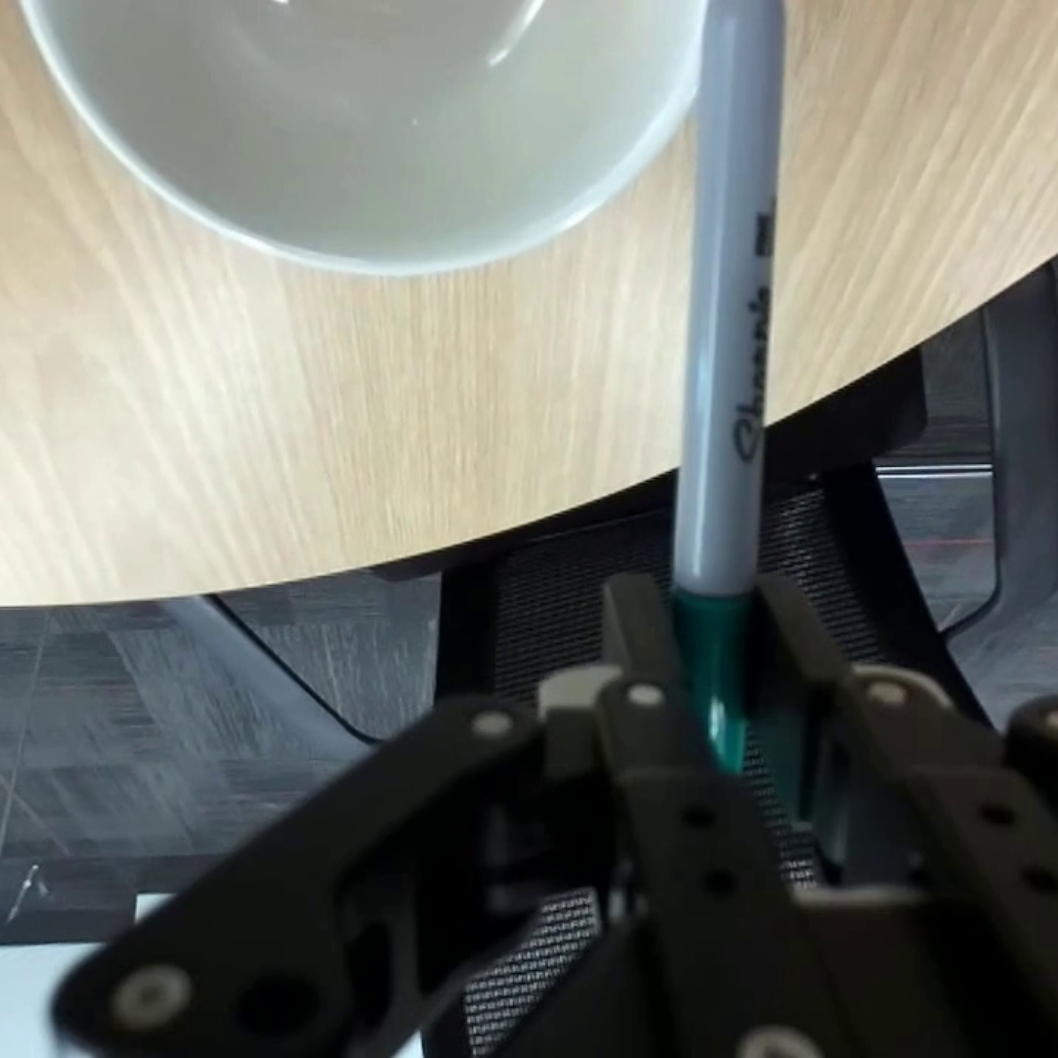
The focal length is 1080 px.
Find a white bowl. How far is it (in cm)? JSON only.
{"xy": [387, 134], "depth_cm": 26.0}
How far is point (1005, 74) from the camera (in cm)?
29.7
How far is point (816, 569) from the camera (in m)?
0.846
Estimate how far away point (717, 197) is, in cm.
15.1
